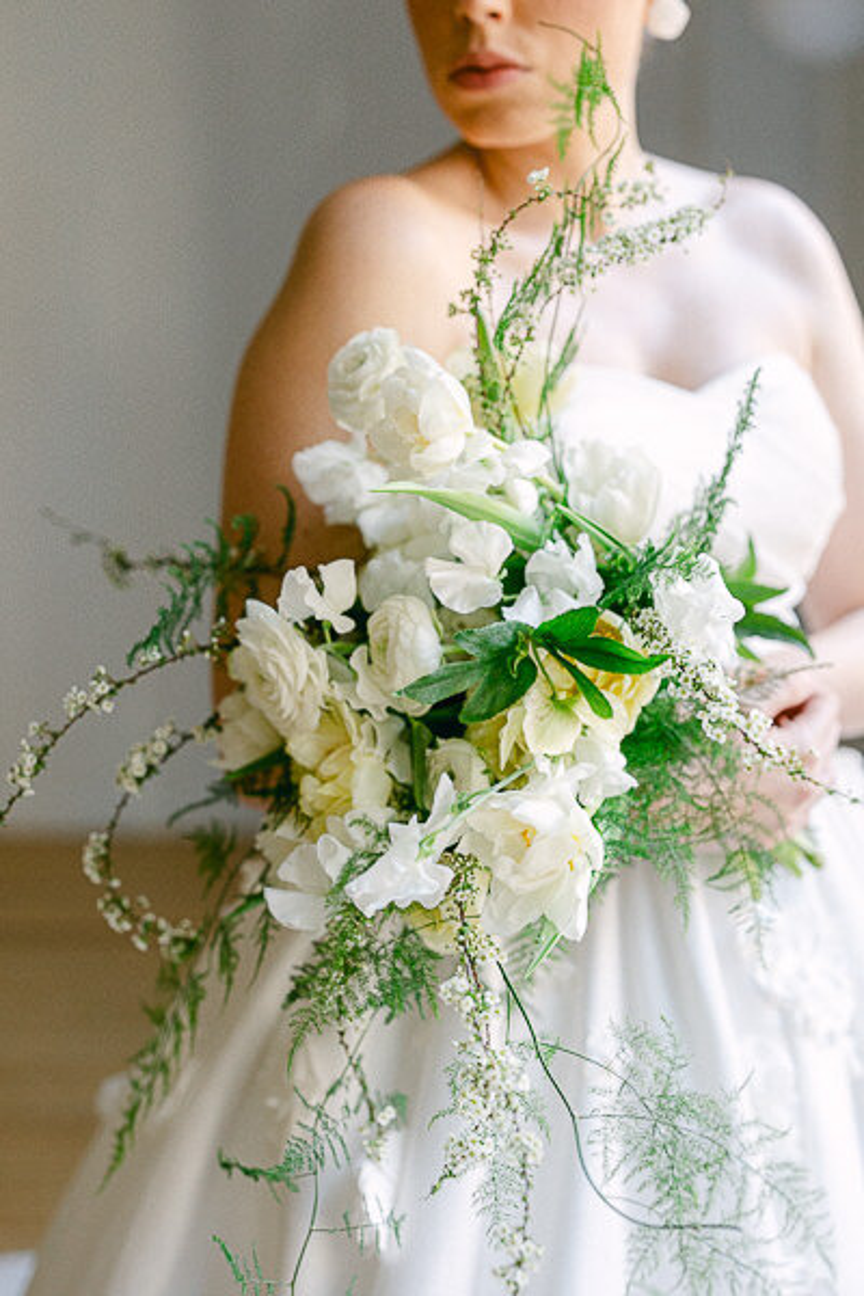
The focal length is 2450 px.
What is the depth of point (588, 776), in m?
1.096
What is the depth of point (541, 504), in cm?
116.7
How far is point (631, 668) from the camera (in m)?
1.089
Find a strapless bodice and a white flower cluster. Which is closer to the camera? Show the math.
Strapless bodice: pixel (696, 450), depth ≈ 139.5 cm
White flower cluster: pixel (491, 1124), depth ≈ 104.1 cm
Depths: 104.1 < 139.5
Closer: white flower cluster
